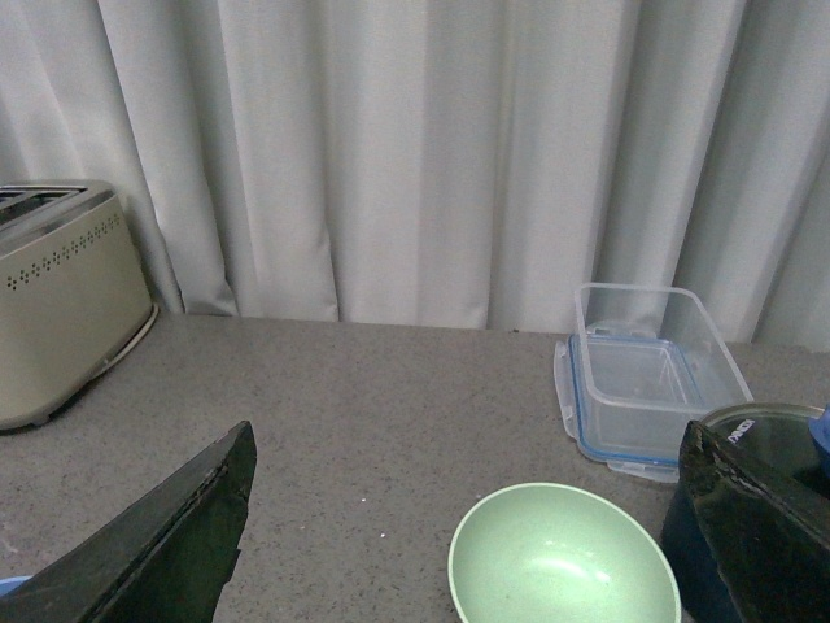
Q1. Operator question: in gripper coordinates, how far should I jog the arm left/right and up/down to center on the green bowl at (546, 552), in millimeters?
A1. right 84mm, then down 253mm

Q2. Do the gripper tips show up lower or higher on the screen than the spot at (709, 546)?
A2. higher

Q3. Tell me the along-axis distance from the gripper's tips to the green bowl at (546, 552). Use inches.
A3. 6.1in

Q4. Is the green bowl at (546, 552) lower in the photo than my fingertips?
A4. yes

